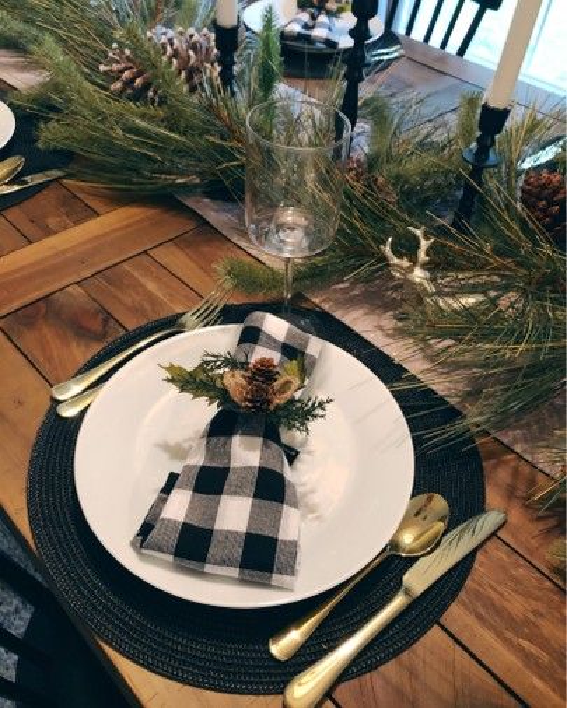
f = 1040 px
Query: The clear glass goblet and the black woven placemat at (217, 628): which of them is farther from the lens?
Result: the clear glass goblet
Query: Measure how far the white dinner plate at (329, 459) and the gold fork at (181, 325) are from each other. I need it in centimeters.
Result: about 21.6 centimetres
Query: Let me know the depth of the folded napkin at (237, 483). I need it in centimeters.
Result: about 78.3 centimetres
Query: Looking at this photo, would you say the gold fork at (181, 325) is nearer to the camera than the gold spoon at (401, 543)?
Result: no
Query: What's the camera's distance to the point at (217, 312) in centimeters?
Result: about 98.4 centimetres
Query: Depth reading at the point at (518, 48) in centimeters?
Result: about 93.4 centimetres
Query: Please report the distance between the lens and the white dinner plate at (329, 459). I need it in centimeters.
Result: about 84.5 centimetres
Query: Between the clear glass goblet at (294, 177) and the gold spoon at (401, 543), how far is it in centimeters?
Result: about 33.5 centimetres
